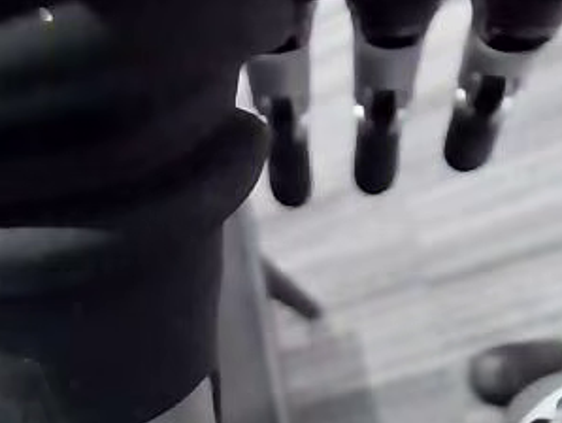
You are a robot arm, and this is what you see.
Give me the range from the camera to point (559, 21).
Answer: 10.5 centimeters
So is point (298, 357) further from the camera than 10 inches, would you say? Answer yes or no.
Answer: Yes
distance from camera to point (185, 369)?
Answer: 7.4 centimeters
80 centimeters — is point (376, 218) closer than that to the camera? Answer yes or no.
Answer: Yes
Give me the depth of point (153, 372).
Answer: 7.1 centimeters
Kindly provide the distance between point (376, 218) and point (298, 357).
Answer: 18.7 centimeters
